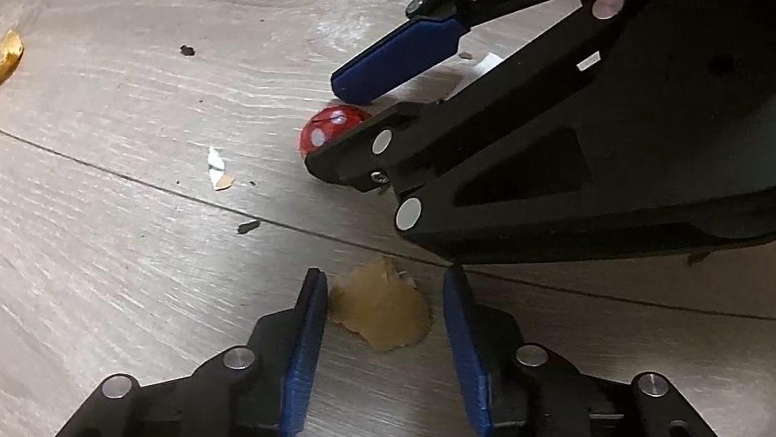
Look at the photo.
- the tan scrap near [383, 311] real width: 28 millimetres.
